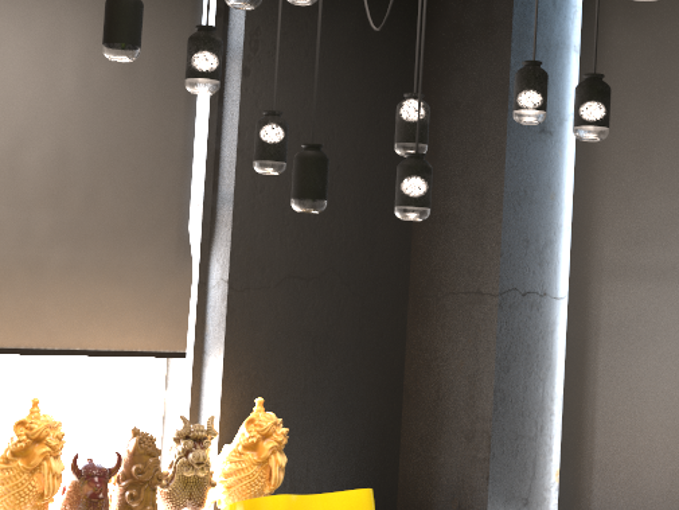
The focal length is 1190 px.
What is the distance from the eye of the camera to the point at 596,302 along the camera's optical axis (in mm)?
5876

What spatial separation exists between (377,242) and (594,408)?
1.35 metres

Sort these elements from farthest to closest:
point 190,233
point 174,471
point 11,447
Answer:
point 190,233, point 174,471, point 11,447

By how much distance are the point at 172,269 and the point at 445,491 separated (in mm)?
1754

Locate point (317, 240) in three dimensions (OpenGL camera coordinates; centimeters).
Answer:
(-11, 8, -602)

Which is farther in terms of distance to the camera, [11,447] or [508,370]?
[508,370]

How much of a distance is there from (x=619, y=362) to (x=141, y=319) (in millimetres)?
2271

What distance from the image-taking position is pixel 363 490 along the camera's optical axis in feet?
16.1

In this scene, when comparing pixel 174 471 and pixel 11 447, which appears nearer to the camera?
pixel 11 447

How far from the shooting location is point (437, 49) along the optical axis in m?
6.28

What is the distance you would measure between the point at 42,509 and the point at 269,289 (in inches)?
64.4

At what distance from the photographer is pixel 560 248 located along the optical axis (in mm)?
6039

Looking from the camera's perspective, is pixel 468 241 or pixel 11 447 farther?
pixel 468 241

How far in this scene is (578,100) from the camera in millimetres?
4213

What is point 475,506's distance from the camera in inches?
231

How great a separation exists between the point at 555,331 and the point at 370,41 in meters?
1.75

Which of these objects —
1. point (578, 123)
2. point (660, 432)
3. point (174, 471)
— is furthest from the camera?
point (660, 432)

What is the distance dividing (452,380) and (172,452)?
1.56 m

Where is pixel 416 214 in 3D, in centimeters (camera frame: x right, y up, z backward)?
(218, 117, -3438)

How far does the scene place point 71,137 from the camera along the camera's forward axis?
215 inches

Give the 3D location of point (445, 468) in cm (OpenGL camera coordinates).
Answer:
(52, -106, -604)

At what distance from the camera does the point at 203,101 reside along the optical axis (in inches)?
234

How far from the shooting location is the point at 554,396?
6.03 meters
